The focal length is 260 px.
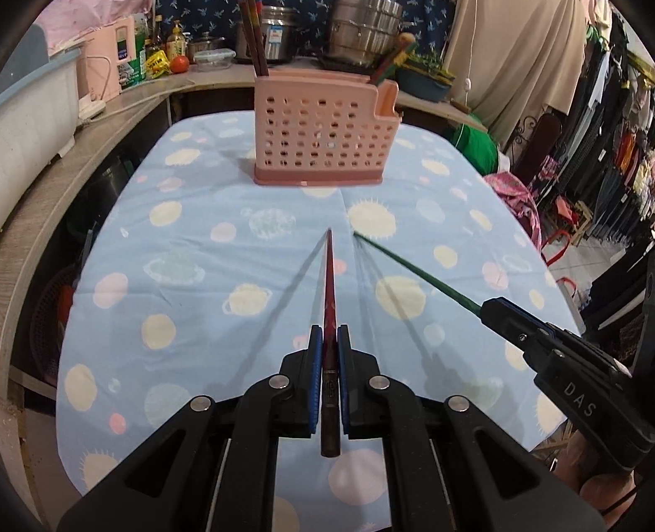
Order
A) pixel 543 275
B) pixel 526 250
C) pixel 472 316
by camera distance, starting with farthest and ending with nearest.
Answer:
pixel 526 250 > pixel 543 275 > pixel 472 316

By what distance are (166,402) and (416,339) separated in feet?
0.734

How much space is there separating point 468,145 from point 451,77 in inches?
13.00

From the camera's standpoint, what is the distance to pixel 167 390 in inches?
6.21

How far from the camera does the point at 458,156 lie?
0.516 metres

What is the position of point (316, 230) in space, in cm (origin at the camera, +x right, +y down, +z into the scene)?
(-1.2, -4.0, 28.3)

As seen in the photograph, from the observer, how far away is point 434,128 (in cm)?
85.5

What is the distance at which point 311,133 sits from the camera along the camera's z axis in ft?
0.893

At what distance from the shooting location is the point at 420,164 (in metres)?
0.425

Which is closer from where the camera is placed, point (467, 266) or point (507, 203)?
point (467, 266)

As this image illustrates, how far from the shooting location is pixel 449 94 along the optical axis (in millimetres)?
961

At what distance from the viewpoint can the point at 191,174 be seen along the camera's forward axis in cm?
31.5

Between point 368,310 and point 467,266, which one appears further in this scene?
point 467,266

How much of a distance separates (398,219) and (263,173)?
0.605 feet

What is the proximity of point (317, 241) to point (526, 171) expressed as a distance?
1.491 meters

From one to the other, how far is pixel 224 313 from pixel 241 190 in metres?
0.171

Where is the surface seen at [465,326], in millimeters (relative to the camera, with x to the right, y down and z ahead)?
(145, 64, 236)

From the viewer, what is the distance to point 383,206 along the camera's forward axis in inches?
12.85

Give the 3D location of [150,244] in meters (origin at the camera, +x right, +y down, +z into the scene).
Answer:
(-0.196, -0.024, 0.235)

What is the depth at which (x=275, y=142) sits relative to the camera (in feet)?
0.903

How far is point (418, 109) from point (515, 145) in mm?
832

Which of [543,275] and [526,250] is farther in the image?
[526,250]

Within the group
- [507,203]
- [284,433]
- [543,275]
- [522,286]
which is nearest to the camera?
[284,433]
